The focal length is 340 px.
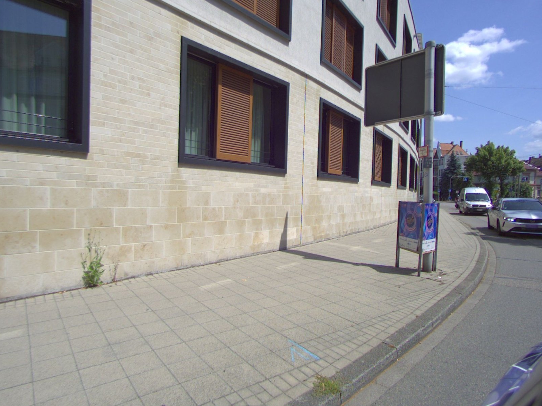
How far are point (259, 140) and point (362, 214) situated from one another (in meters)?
5.57

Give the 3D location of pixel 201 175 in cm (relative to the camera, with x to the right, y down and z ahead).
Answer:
(-127, -48, 602)

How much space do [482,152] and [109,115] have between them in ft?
251

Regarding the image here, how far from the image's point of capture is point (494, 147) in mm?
67104

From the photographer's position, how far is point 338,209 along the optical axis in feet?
33.8

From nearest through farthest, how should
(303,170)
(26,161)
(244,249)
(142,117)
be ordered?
(26,161)
(142,117)
(244,249)
(303,170)

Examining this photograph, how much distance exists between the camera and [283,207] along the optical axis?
312 inches

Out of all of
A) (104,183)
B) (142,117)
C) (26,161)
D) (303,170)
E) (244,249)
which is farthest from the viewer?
(303,170)

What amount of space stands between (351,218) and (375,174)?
11.1 feet

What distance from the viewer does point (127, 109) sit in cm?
492

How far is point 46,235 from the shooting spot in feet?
13.7

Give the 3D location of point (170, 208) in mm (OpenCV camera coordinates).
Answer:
(-1677, 86, 5545)

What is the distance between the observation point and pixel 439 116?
266 inches

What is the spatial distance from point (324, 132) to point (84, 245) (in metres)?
7.35

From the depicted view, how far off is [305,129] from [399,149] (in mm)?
10873

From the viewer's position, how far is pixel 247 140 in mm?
7163

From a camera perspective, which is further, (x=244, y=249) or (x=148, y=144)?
(x=244, y=249)

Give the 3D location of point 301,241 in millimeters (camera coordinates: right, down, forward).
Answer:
(782, 948, 8577)

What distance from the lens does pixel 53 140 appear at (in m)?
4.46

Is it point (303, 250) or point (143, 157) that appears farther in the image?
point (303, 250)

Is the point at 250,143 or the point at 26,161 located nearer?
the point at 26,161

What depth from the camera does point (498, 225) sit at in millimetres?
14399

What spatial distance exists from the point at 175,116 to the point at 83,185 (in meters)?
1.86
